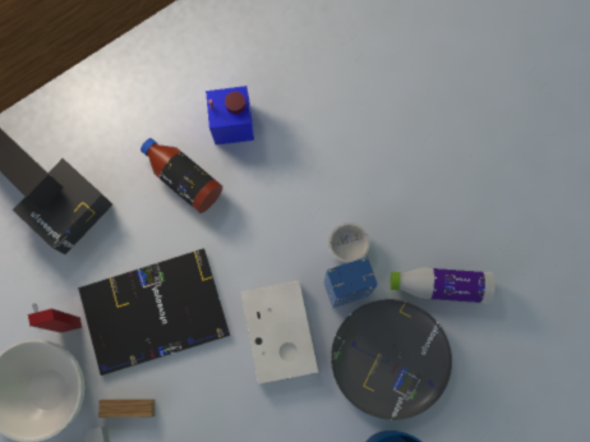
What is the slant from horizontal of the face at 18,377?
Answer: 40°
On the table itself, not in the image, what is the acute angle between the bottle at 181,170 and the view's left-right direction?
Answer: 41°
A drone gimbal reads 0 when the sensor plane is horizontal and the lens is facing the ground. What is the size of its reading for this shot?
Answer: 14°
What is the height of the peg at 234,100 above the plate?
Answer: 17 millimetres
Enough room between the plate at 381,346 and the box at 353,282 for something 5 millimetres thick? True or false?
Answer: True
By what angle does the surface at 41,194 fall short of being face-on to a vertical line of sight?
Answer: 68°
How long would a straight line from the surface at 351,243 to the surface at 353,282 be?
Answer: 150 millimetres
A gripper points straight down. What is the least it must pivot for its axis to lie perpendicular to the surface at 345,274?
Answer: 0°
